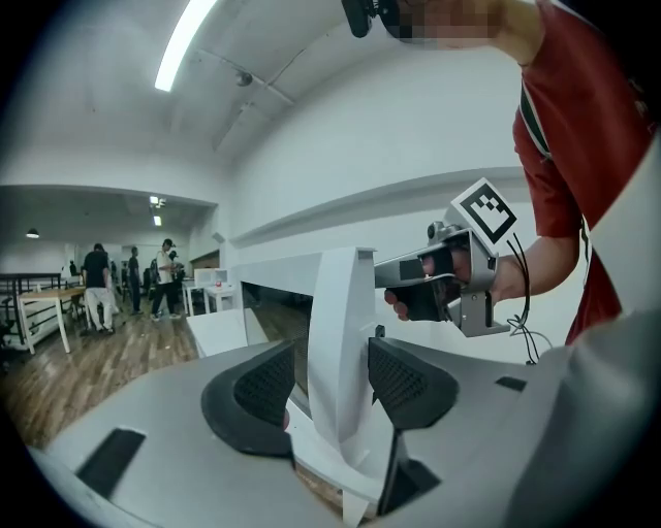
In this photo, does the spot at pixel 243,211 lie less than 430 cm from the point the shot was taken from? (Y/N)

Y

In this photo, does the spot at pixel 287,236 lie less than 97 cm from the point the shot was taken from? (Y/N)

N

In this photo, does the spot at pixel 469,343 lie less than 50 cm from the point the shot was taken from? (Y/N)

N

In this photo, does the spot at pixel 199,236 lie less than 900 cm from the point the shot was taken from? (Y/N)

Y

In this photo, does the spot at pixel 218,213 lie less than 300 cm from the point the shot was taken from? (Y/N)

Y

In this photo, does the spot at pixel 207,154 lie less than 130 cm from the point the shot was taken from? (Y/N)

N

